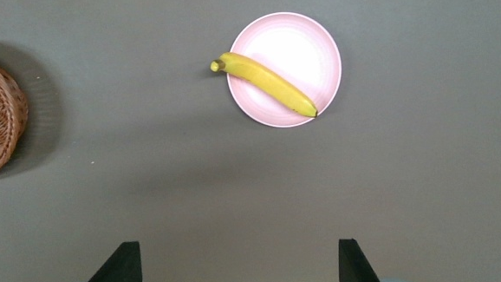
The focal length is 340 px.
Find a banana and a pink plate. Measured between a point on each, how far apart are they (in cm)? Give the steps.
Banana: at (239, 65), depth ≈ 54.2 cm
Pink plate: at (291, 43), depth ≈ 58.2 cm
Difference in the image plane ≈ 9.8 cm
Depth difference = 58.2 - 54.2 = 4.0 cm
Distance = √(difference in the image plane² + depth difference²) = √(9.8² + 4.0²) = 10.6 cm
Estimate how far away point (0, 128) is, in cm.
60.4
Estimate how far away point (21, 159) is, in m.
0.65
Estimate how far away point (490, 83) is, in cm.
59.4
